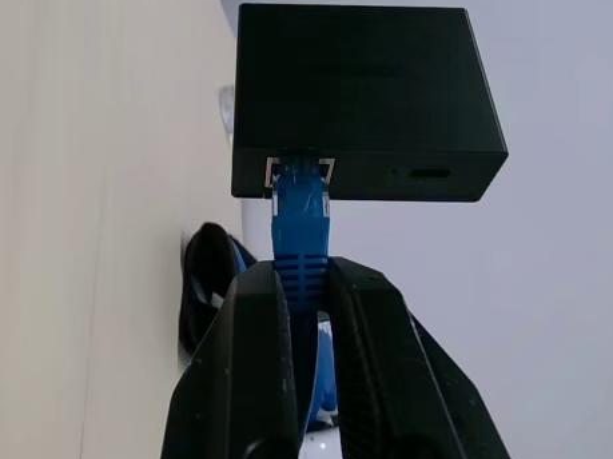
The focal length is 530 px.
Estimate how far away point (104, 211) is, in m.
0.35
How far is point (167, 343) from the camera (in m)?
0.42
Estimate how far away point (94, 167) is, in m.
0.34
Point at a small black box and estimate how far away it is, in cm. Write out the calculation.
Pixel: (362, 98)
Opposite edges: (236, 100), (495, 106)
Apparent span = sqrt((495 - 236)^2 + (106 - 100)^2) = 259 px
Real span: about 5.4 cm
Depth = focal length * real span / apparent span = 530 * 5.4 / 259 = 11.1 cm
